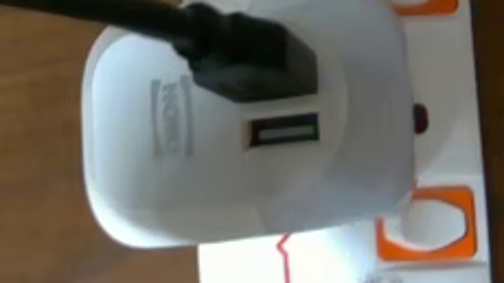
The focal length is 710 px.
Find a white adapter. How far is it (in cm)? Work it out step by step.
Pixel: (213, 167)
Endpoints: (83, 137), (409, 99)
Apparent size = √((409 − 83)² + (137 − 99)²) = 328 px
Actual size ≈ 6.5 cm
Depth = focal length × actual size / apparent size = 710 × 6.5 / 328 = 14.1 cm
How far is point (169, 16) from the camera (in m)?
0.093
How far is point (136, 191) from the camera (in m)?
0.144
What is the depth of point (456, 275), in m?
0.155
